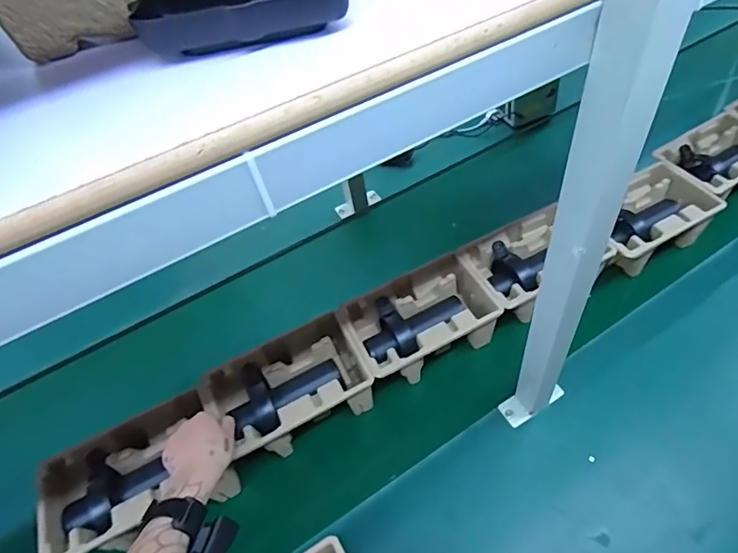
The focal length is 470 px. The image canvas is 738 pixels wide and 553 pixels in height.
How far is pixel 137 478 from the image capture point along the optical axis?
2.222 feet

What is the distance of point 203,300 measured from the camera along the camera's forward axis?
991 millimetres

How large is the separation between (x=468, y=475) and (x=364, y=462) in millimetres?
163

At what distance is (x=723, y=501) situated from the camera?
2.000ft

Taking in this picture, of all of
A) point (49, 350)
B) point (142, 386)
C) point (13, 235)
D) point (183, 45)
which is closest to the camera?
point (13, 235)

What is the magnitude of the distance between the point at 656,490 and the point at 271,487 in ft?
1.80

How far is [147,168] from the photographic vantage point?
20.6 centimetres

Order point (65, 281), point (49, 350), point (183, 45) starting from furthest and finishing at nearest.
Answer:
1. point (49, 350)
2. point (183, 45)
3. point (65, 281)

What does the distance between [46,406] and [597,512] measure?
99.7cm

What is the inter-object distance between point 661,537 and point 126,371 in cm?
96.5

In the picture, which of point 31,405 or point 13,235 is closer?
point 13,235

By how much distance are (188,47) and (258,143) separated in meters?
0.07

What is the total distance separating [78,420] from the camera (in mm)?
1033

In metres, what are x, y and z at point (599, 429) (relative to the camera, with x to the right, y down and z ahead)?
(0.339, 0.223, 0.688)

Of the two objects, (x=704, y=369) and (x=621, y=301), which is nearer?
(x=704, y=369)

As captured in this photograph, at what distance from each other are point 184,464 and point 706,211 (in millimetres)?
880

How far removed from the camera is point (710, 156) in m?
0.89

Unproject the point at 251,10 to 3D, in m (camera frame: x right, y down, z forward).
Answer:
(-0.058, -0.133, 0.232)

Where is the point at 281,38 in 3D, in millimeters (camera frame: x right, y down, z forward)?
(-47, -130, 253)

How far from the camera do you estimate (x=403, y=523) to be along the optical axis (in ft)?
2.16

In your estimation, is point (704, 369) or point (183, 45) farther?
point (704, 369)

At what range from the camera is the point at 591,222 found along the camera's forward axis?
387 mm

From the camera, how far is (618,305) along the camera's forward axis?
81.9 centimetres
